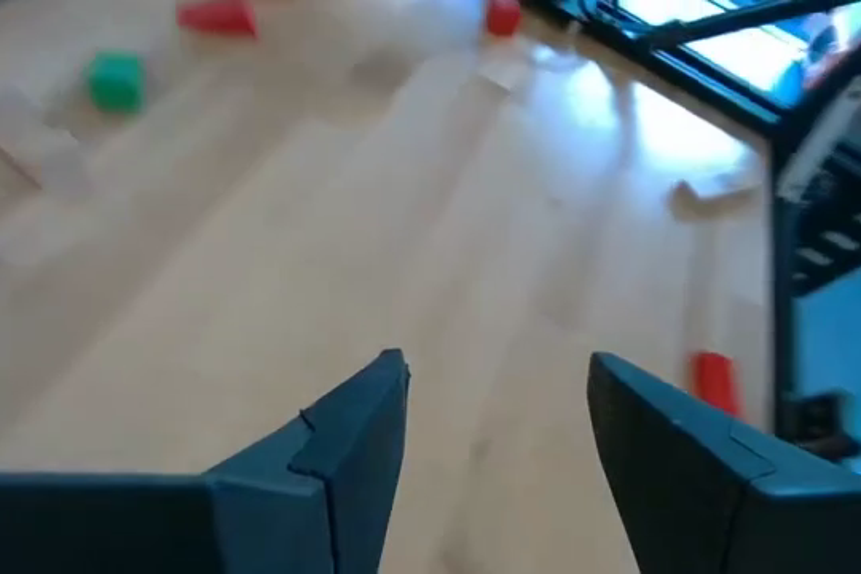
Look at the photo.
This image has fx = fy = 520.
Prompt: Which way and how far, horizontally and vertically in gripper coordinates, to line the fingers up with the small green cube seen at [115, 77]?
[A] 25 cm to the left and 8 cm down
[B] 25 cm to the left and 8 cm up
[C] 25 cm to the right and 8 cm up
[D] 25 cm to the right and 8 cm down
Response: [B]

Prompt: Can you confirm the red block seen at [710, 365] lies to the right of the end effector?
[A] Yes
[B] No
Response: [A]

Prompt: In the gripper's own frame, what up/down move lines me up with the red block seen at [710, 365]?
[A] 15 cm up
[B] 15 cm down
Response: [B]

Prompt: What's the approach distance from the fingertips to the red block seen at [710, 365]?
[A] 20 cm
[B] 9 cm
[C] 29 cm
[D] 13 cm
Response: [C]

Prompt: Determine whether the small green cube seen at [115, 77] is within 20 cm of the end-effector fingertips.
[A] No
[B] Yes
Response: [A]

